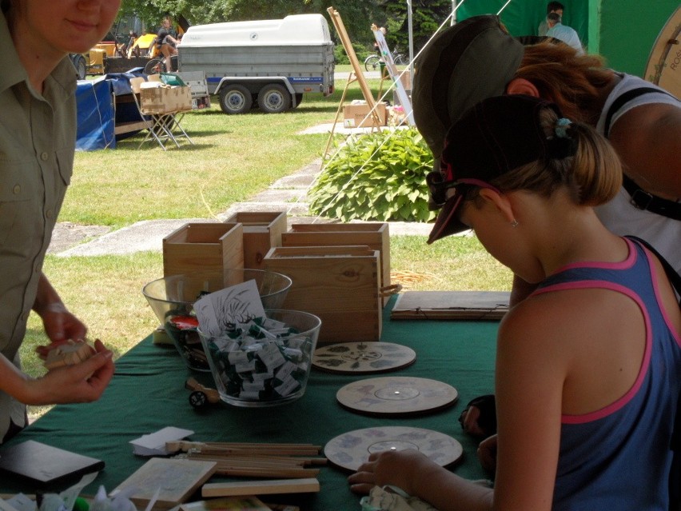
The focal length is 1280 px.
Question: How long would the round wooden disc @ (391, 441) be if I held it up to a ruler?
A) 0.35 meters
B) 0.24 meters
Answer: B

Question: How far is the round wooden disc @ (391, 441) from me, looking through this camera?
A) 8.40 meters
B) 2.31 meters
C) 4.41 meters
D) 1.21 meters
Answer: B

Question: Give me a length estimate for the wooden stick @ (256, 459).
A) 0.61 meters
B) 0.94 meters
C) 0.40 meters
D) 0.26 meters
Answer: D

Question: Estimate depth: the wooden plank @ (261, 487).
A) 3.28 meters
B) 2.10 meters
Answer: B

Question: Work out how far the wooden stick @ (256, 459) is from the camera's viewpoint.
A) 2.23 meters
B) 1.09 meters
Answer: A

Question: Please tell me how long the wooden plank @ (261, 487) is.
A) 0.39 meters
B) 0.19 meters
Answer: B

